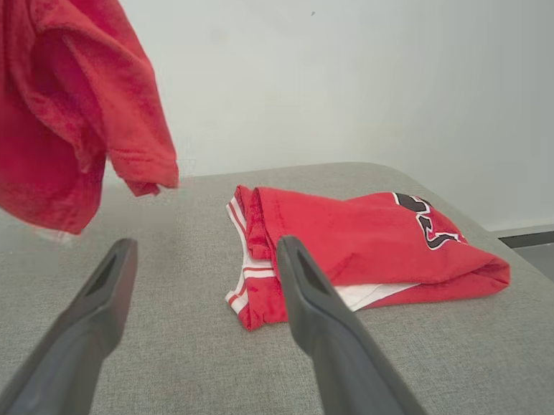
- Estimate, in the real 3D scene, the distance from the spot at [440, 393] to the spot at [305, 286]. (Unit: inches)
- 7.7 inches
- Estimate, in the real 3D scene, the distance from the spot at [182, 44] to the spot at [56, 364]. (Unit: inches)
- 23.4 inches
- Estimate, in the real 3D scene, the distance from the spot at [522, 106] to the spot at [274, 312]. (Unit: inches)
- 29.0 inches
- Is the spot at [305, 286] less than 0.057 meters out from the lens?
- Nope
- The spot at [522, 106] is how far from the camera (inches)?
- 29.8 inches
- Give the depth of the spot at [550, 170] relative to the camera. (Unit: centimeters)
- 84.1 centimeters
